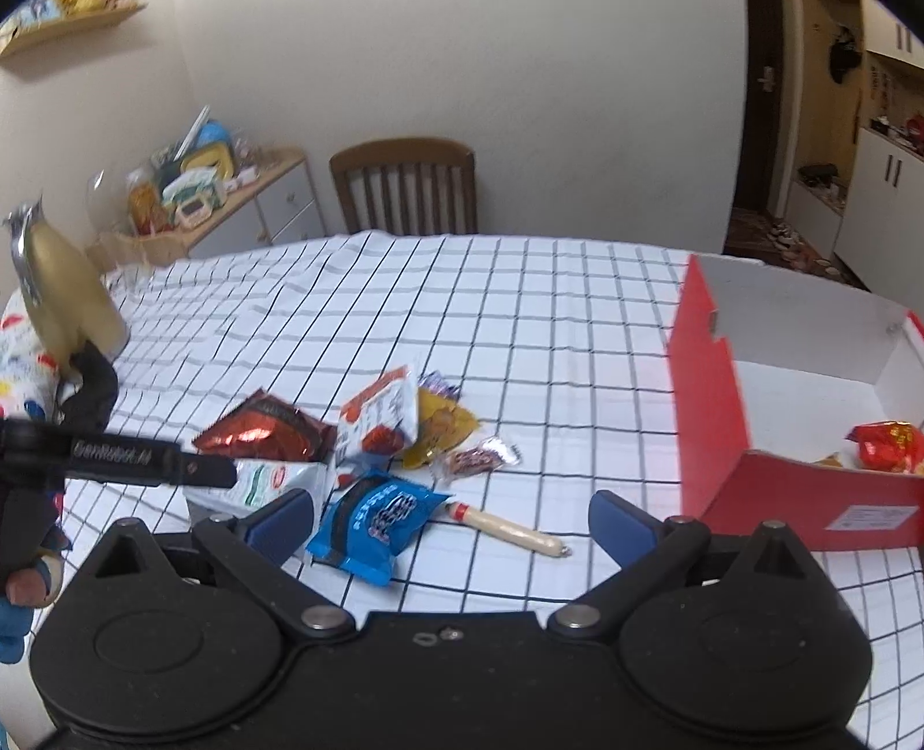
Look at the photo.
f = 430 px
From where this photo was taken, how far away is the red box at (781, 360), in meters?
Approx. 0.324 m.
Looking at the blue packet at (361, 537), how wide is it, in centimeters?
Approx. 5.2 cm.
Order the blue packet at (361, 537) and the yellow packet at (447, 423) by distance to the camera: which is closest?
The blue packet.
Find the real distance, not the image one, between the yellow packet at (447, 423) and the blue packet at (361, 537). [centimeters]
Approx. 10.7 cm.
